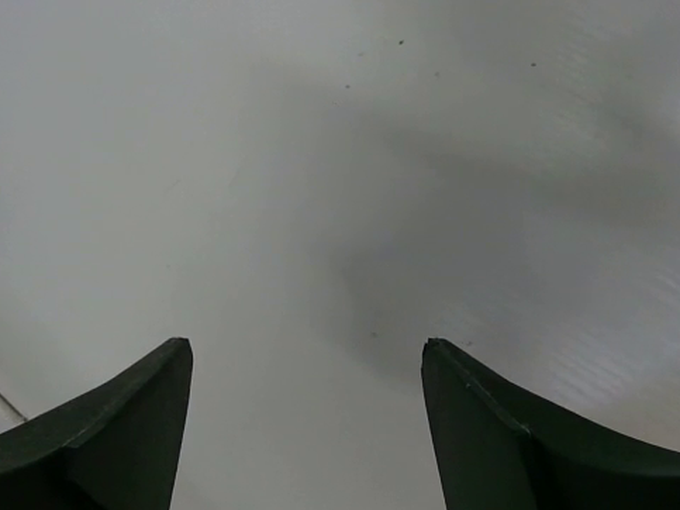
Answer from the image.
Prompt: Find the distance between the point at (x=556, y=441) and the camera. Answer in a sentence.
Response: The camera is 7.9 cm from the point at (x=556, y=441).

Prompt: Find the distance between the point at (x=33, y=138) and the camera. Answer in a sentence.
Response: The camera is 31.1 cm from the point at (x=33, y=138).

Prompt: Find the distance between the point at (x=307, y=19) and the camera. Answer in a sentence.
Response: The camera is 21.8 cm from the point at (x=307, y=19).

Prompt: Find the distance between the point at (x=248, y=159) and the camera. Answer in a sentence.
Response: The camera is 24.7 cm from the point at (x=248, y=159).

Prompt: Find the distance between the point at (x=406, y=219) and the camera. Answer in a sentence.
Response: The camera is 22.0 cm from the point at (x=406, y=219).

Prompt: Find the distance between the point at (x=123, y=58) and the camera. Answer in a sentence.
Response: The camera is 26.5 cm from the point at (x=123, y=58).

